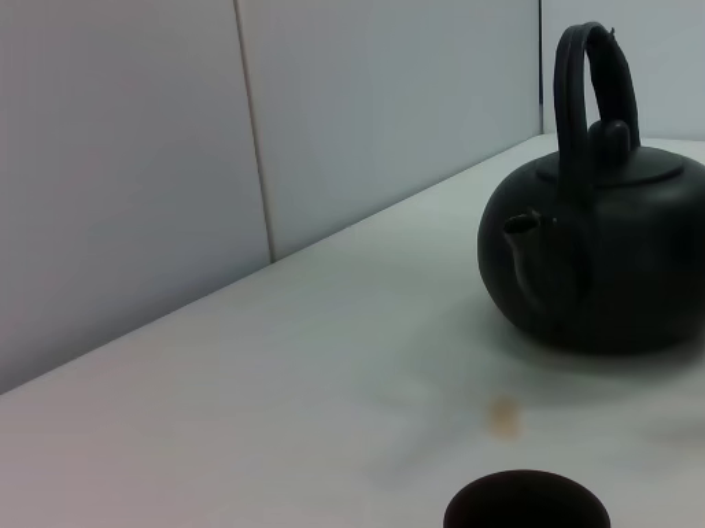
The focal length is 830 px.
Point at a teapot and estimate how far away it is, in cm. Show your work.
Location: (617, 250)
Edges: (487, 288), (672, 152)
Apparent size = √((672 − 487)² + (288 − 152)²) = 230 px
Physical size ≈ 11.2 cm
Depth = focal length × physical size ÷ apparent size = 830 × 11.2 ÷ 230 = 40.4 cm
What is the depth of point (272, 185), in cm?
56.8
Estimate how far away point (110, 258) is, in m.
0.48
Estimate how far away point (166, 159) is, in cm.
49.6
